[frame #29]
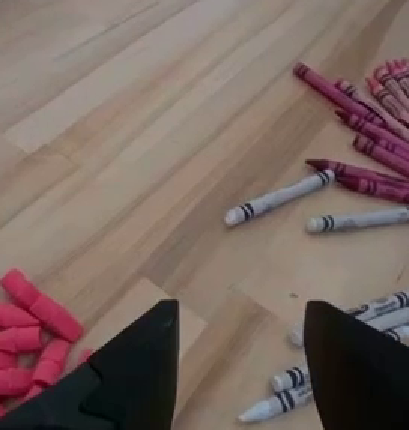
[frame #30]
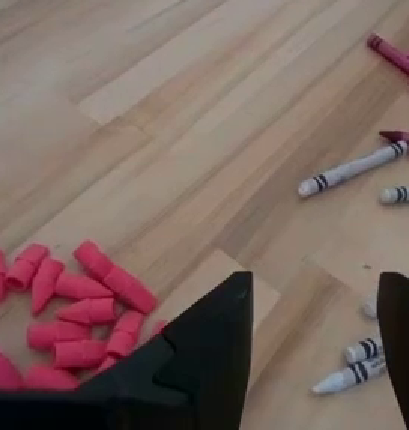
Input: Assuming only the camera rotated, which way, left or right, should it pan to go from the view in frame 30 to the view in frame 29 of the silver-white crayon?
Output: right
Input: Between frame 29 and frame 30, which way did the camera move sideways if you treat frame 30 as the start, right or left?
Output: right
